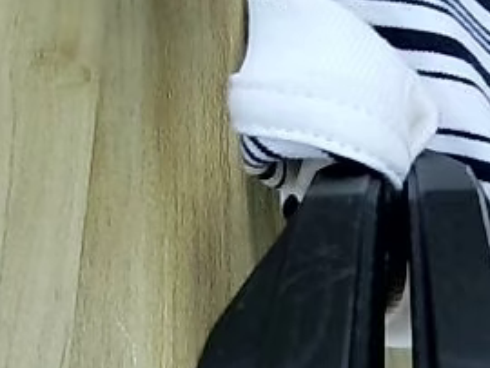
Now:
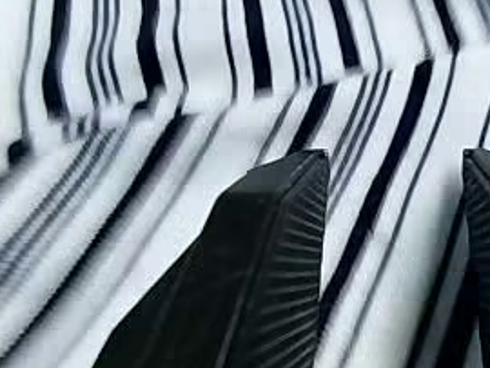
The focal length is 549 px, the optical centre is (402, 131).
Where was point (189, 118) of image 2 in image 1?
moved
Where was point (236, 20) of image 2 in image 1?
moved
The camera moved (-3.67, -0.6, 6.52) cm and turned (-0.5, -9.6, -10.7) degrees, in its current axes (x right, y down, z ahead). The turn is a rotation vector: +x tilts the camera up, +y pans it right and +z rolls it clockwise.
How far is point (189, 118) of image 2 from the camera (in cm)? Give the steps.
In image 1: it moved, so can't triangulate
Depth by eye ≈ 11.7 cm
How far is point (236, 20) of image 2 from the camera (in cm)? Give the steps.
In image 1: it moved, so can't triangulate
Depth by eye ≈ 12.3 cm
